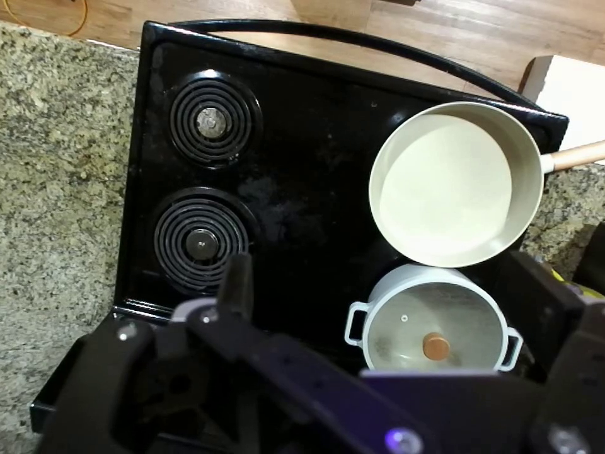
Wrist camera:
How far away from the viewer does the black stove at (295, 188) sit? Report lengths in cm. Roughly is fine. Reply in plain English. It's about 72 centimetres away.
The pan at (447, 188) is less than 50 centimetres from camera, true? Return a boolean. false
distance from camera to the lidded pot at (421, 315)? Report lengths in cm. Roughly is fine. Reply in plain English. It's about 79 centimetres away.
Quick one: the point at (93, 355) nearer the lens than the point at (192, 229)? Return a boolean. true
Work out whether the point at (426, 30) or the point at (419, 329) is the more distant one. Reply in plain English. I'd go with the point at (426, 30).
